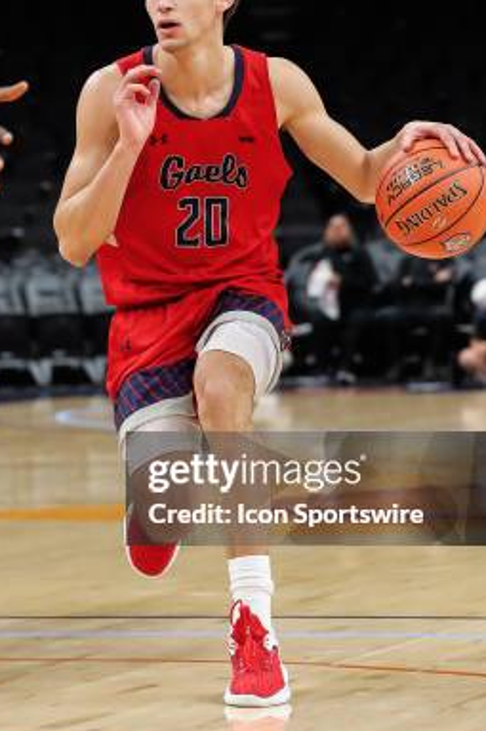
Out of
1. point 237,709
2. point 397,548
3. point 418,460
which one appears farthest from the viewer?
point 418,460

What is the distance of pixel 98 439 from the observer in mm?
13247

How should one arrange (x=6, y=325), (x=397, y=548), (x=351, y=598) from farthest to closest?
(x=6, y=325) → (x=397, y=548) → (x=351, y=598)

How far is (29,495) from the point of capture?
10.2 m

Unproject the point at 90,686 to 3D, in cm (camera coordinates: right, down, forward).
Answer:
(-38, 80, 534)

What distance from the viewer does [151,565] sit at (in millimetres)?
5682

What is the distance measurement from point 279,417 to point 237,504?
8774 mm

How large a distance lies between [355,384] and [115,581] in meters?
10.6

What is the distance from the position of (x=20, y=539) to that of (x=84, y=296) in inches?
381

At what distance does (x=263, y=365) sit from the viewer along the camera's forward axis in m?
5.26

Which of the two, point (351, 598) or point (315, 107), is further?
point (351, 598)

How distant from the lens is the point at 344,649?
5.78m

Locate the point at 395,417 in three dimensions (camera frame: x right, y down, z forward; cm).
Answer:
(99, 33, 1394)

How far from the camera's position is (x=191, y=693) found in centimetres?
520

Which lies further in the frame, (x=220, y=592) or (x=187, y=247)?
(x=220, y=592)

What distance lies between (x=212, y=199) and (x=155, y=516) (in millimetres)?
899

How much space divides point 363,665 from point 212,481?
0.61 meters

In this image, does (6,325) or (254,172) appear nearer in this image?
(254,172)

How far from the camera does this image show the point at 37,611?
6662mm

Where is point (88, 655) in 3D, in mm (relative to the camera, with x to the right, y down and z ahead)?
(-418, 784, 5806)

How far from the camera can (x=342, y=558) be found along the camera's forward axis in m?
7.74

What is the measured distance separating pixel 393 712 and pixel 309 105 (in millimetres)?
1637

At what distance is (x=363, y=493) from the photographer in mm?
9618
